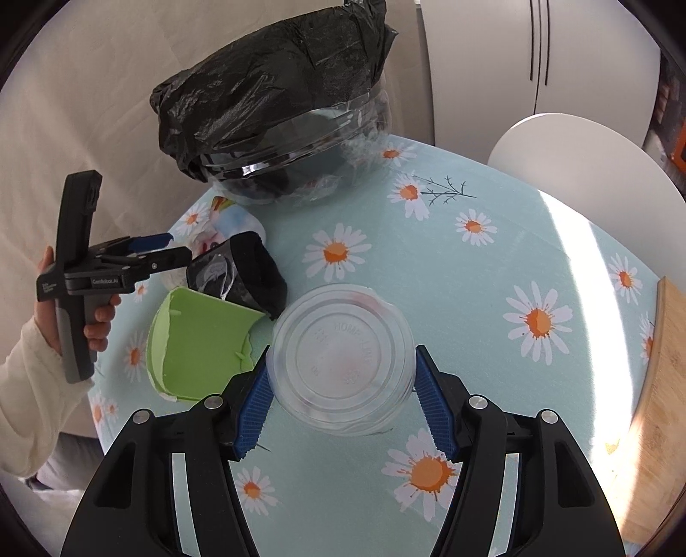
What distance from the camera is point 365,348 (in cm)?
9.3

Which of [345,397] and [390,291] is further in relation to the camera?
[390,291]

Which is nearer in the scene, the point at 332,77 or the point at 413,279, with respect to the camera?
the point at 332,77

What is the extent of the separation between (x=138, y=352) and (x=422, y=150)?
1.396ft

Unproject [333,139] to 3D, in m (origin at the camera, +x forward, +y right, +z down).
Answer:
(0.198, -0.007, -0.122)

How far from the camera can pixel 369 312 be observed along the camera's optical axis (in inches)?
3.91

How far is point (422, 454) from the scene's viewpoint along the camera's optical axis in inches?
5.55

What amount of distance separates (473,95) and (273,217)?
3.721ft

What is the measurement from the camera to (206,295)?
15.8cm

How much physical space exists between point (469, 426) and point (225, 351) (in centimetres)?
15.9

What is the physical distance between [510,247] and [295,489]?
0.26 metres

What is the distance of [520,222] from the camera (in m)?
0.20

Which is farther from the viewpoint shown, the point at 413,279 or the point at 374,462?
the point at 413,279

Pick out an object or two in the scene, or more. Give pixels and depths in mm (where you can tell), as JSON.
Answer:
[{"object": "wooden board", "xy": [656, 407]}, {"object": "white chair", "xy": [588, 167]}, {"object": "broken green plastic container", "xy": [202, 343], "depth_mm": 145}, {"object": "clear plastic cup", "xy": [343, 360]}, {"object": "daisy-print cloth", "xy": [472, 279], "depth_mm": 190}]

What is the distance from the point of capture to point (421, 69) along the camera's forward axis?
83.0 centimetres

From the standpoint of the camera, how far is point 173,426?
0.205ft

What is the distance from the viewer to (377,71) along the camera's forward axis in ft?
0.54

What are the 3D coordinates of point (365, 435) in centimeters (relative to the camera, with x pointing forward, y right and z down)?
(15.6, 1.6, 10.1)
